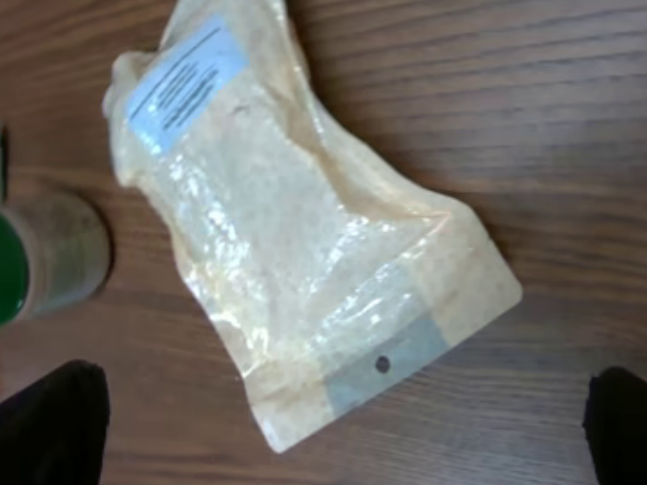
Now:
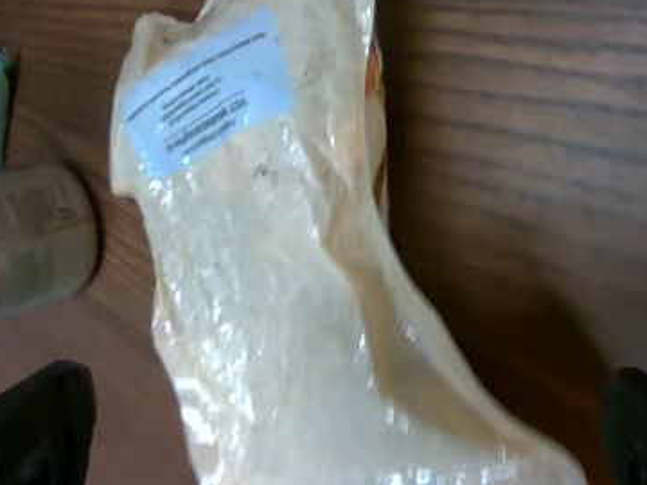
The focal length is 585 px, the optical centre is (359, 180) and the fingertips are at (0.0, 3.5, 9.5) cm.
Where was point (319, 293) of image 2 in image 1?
[291, 174]
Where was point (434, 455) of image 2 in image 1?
[390, 238]
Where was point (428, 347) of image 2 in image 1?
[367, 175]
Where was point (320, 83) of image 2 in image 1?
[260, 47]
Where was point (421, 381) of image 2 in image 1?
[368, 198]
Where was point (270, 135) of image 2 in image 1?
[239, 85]
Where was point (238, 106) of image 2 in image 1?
[213, 75]
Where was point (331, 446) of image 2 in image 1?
[327, 267]
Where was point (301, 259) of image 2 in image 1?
[275, 156]
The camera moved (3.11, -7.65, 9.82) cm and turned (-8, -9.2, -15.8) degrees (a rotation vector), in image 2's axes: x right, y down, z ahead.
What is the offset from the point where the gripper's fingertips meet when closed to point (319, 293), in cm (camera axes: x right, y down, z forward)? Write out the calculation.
Match in image 1: (291, 174)
Lens distortion: small
With the camera's turn undone = (291, 174) rotated by (8, 9.2, 15.8) degrees = (399, 87)
Shift in y = 87 - 293 = -206 px
Pixels from centre = 87 - 180 = -93 px
Depth = (focal length · move down - pixels from centre · move ahead) / shift = (585 · (-7.65) - (-93) · 9.82) / (-206) = (-4475.25 - (-913.26)) / (-206) = -3561.99 / (-206) = 17.3 cm
Right of the camera = (x - centre x) · depth / focal length = (319 - 359) · 17.3 / 585 = -1.2 cm
Down from the camera = (y - centre y) · depth / focal length = (293 - 180) · 17.3 / 585 = 3.3 cm
From the fingertips = (right, down, depth) - fingertips = (-1.2, 3.3, 17.3) - (0.0, 3.5, 9.5) = (-1.2, -0.2, 7.8) cm
Between the fingers? no
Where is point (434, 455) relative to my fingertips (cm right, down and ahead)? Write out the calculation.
Match in image 1: (390, 238)
Lens distortion: small
With the camera's turn undone = (390, 238) rotated by (8, 9.2, 15.8) degrees = (478, 177)
Shift in y = 177 - 455 = -278 px
Pixels from centre = 177 - 180 = -3 px
Depth = (focal length · move down - pixels from centre · move ahead) / shift = (585 · (-7.65) - (-3) · 9.82) / (-278) = (-4475.25 - (-29.46)) / (-278) = -4445.79 / (-278) = 16.0 cm
Right of the camera = (x - centre x) · depth / focal length = (434 - 359) · 16.0 / 585 = 2.1 cm
Down from the camera = (y - centre y) · depth / focal length = (455 - 180) · 16.0 / 585 = 7.5 cm
From the fingertips = (right, down, depth) - fingertips = (2.1, 7.5, 16.0) - (0.0, 3.5, 9.5) = (2.1, 4.0, 6.5) cm
Between the fingers? no
